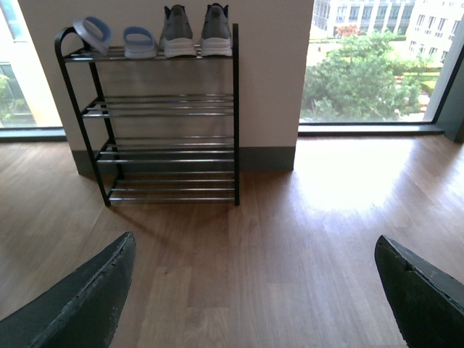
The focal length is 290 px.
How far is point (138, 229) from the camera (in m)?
1.020
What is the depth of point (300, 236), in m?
0.985
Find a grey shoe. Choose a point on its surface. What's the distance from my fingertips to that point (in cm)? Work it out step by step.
Where the fingertips would meet: at (254, 242), depth ≈ 10.0 cm
Grey shoe: at (216, 41), depth ≈ 81.3 cm
Forward = object depth − fingertip depth = 81.3 − 10.0 = 71.3 cm
Right of the fingertips ≈ -5.3 cm
Down from the fingertips ≈ -40.7 cm
Straight-line distance = √(forward² + right² + down²) = √(71.3² + (-5.3)² + (-40.7)²) = 82.3 cm
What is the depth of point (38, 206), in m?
1.138
